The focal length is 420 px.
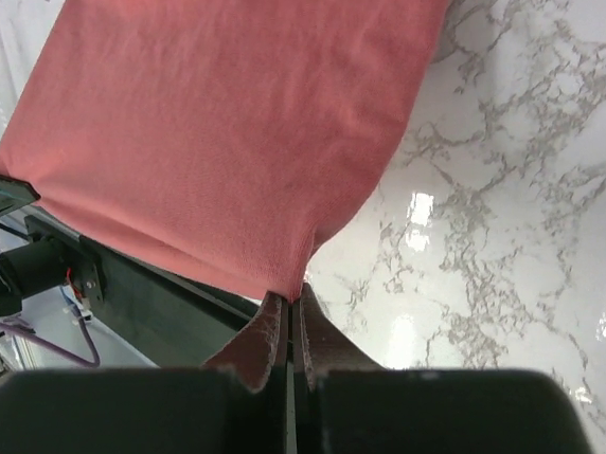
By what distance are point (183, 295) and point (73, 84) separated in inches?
7.93

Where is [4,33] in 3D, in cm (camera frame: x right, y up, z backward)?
(-32.1, 20.9, -44.0)

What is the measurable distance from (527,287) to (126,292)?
15.68 inches

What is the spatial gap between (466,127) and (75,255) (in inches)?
18.46

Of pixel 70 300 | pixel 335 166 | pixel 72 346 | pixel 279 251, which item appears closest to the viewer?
pixel 279 251

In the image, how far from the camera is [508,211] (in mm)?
182

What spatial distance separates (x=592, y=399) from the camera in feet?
0.605

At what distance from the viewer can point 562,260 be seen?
0.572 feet

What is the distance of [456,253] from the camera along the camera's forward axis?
0.667 ft

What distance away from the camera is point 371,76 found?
6.80 inches

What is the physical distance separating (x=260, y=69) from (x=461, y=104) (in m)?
0.093

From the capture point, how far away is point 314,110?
18.1 cm

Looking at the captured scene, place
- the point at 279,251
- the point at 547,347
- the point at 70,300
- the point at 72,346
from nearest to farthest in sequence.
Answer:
the point at 279,251, the point at 547,347, the point at 70,300, the point at 72,346

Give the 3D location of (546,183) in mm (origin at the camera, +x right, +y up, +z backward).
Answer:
(99, 18, -169)

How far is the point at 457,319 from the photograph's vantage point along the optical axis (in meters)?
0.214

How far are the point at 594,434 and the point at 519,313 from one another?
0.209 ft

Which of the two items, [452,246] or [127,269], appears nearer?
[452,246]

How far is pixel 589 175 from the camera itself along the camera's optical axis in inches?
6.26

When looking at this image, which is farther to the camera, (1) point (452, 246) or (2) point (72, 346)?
(2) point (72, 346)

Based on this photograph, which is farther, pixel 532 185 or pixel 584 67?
pixel 532 185

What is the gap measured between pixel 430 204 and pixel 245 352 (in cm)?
14.5

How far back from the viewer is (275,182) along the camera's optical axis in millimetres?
170

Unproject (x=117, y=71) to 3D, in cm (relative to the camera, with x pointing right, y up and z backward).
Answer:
(-11.1, 9.3, -24.4)
